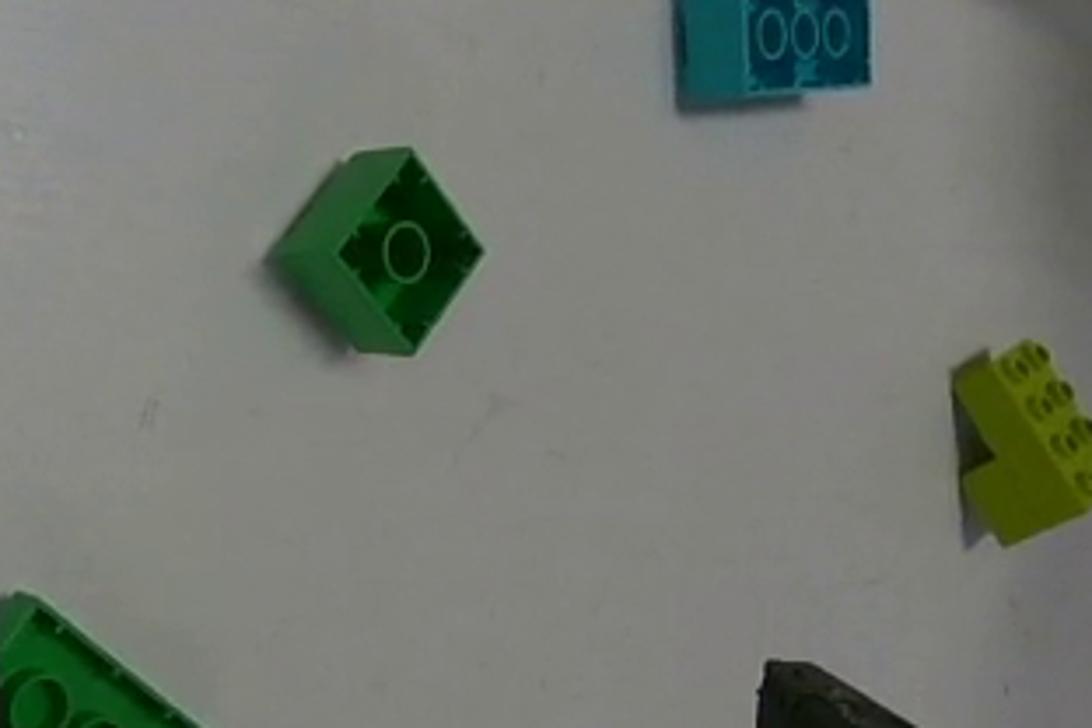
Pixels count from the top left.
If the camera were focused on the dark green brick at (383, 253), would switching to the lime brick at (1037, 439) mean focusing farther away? Yes
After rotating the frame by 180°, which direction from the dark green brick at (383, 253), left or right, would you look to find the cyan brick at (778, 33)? Left
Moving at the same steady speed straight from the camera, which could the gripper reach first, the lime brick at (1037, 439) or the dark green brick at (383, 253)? The dark green brick
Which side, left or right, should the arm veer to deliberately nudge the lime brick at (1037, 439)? Right
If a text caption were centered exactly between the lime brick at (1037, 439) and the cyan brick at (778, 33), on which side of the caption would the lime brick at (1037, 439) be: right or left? Right
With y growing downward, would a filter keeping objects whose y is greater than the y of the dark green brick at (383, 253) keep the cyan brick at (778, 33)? No
